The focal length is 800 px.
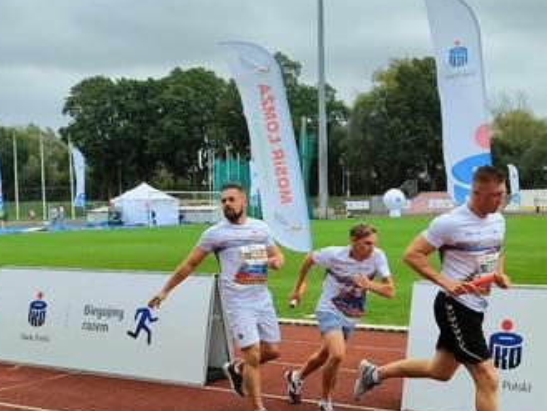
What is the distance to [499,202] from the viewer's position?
5.12 meters

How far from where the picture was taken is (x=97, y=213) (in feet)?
224

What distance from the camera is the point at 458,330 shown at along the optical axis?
521 centimetres

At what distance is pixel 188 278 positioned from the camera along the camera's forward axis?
8747 mm

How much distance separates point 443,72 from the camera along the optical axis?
11504mm

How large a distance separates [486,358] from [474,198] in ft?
3.54

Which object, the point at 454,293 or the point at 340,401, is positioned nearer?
the point at 454,293

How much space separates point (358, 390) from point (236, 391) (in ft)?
4.11

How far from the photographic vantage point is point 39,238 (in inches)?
1687

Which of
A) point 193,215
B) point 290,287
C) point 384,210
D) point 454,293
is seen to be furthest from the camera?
point 384,210

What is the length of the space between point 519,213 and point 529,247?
1817 inches

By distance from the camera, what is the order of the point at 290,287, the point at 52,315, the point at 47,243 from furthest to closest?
1. the point at 47,243
2. the point at 290,287
3. the point at 52,315

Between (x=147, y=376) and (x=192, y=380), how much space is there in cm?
62

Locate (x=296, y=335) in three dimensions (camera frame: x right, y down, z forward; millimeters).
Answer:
(340, 1877, 11409)

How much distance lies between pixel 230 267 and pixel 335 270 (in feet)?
2.95

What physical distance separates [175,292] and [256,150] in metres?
3.32

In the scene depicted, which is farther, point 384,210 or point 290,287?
point 384,210

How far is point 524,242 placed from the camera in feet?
95.4

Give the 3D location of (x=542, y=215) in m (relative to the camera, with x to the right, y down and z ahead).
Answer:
(22.66, 0.81, 65.42)

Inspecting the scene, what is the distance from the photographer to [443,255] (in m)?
5.34

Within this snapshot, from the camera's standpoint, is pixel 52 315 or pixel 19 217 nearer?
pixel 52 315

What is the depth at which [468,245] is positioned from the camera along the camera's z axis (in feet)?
17.1

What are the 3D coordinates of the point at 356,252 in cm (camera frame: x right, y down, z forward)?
(71, 40, 671)
